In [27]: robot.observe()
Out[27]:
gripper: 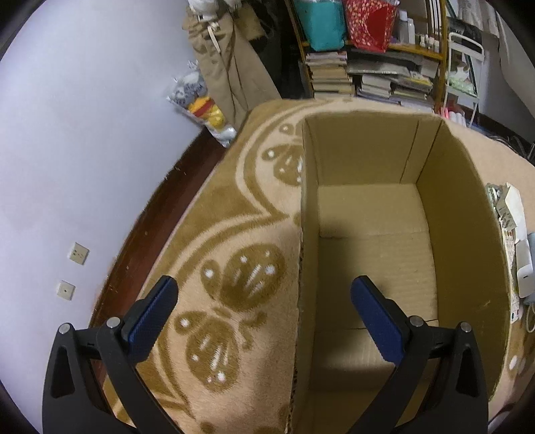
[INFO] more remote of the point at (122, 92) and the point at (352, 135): the point at (122, 92)
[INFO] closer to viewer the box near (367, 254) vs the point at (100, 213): the box near (367, 254)
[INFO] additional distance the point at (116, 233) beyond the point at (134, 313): 0.74 metres
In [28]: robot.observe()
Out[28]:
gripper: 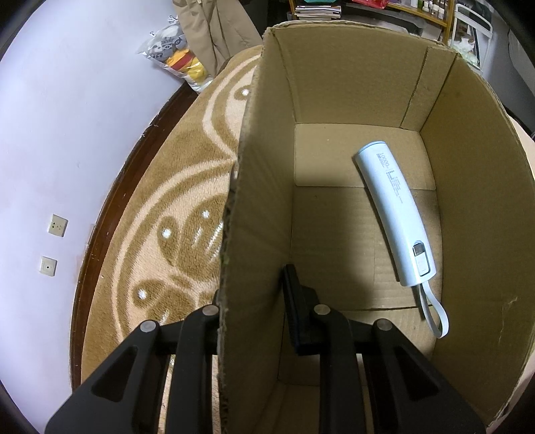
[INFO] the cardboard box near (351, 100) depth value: 0.14 metres
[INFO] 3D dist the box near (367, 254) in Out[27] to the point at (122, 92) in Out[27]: 1.04 metres
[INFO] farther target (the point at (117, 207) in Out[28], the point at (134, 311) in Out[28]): the point at (117, 207) in Out[28]
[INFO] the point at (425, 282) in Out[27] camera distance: 0.16 metres
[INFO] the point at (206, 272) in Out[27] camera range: 0.25 metres
